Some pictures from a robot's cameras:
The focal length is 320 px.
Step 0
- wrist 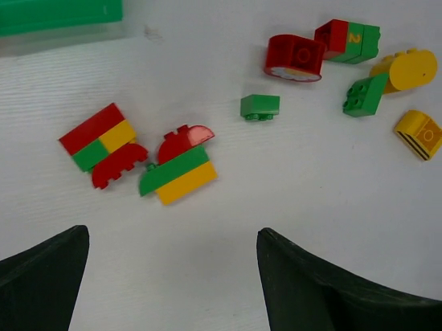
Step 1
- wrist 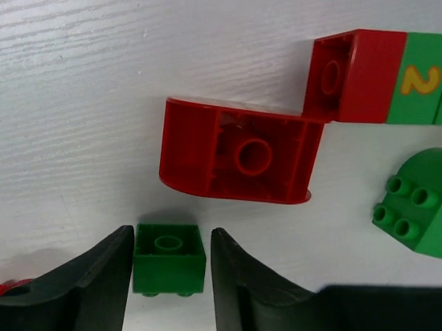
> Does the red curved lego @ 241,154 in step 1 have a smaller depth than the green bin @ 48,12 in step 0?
yes
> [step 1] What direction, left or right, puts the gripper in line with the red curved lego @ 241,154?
right
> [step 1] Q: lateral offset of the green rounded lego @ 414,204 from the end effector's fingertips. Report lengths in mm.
109 right
